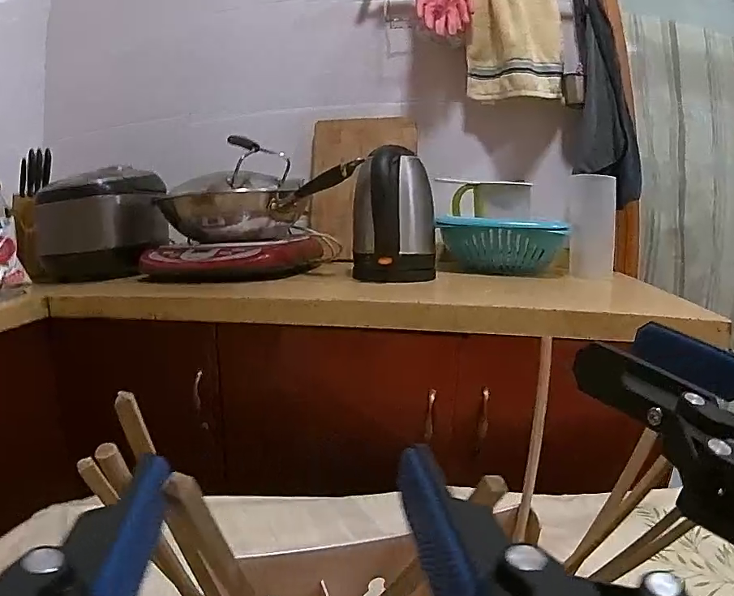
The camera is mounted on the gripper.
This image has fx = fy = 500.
**distance camera pixel x=147, y=214**
99.1 cm

**Could you tell me how far apart pixel x=367, y=432 and pixel x=538, y=176 really are?**
78.9 cm

**Would pixel x=173, y=173 be farther from the viewpoint than pixel x=367, y=432? Answer yes or no.**
yes

